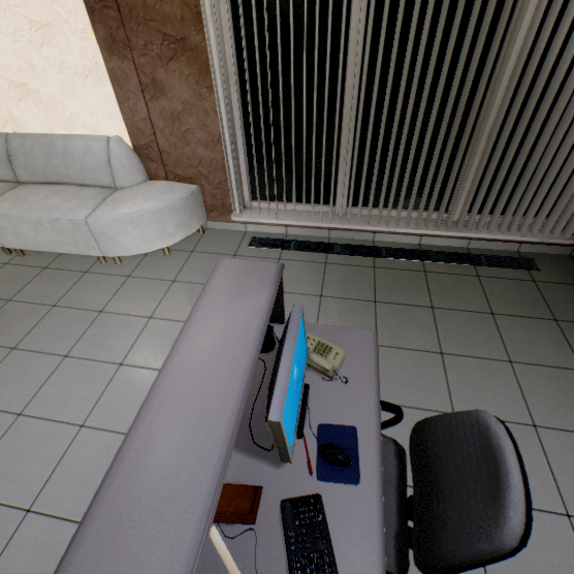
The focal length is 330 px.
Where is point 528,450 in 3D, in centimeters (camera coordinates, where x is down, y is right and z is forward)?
(102, 151, 211)

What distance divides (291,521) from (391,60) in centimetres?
302

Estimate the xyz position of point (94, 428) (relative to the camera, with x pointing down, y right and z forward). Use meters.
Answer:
(0.97, -1.32, 2.27)

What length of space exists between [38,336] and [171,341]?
3.95 feet

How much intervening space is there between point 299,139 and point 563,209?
8.33 feet

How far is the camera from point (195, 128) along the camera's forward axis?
10.7 ft

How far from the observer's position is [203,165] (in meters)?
3.52

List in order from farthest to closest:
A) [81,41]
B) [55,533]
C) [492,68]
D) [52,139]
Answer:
1. [52,139]
2. [81,41]
3. [492,68]
4. [55,533]

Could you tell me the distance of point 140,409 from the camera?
3.58ft

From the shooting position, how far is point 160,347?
2760 millimetres

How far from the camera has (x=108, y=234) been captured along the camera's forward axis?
3.24m

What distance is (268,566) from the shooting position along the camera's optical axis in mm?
1129

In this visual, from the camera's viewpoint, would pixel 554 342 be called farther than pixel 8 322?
No

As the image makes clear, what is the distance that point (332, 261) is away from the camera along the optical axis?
351 centimetres

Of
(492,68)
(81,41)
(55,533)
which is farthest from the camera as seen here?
(81,41)

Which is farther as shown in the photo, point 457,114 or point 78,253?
point 78,253

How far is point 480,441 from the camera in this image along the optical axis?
3.73 ft

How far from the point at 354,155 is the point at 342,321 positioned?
61.1 inches

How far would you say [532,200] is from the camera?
3131mm

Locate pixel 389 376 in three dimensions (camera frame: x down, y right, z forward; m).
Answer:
(0.67, 0.77, 2.51)

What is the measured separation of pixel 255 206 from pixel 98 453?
9.27ft

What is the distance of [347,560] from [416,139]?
9.63 feet

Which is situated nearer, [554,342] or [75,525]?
[75,525]
